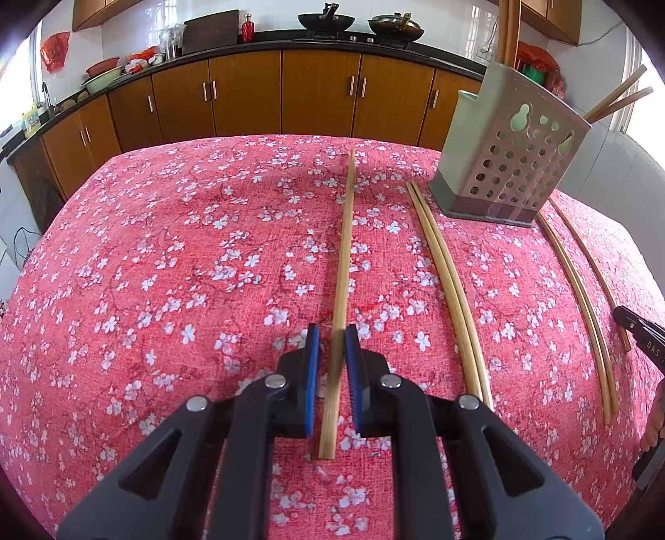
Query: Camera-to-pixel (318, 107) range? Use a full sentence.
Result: The range from the camera to pixel (318, 107) is 1137 mm.
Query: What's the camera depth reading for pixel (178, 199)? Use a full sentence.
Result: The distance from the camera to pixel (178, 199) is 196 mm.
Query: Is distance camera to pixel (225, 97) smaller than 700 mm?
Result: no
